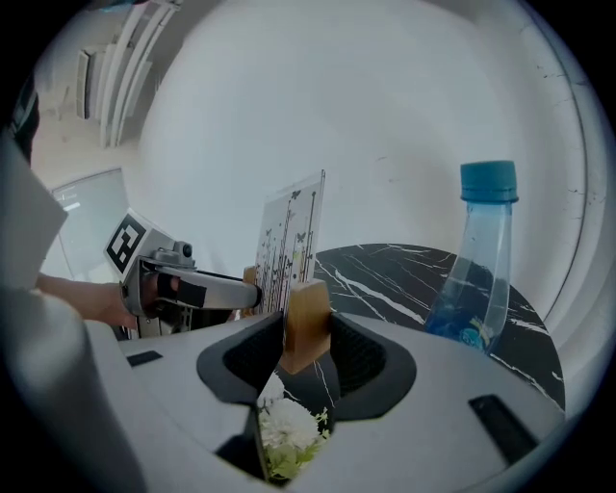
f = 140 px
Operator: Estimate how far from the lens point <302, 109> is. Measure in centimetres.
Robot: 41.5
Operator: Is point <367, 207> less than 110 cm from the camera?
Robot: yes
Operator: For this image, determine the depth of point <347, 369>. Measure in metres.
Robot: 0.081
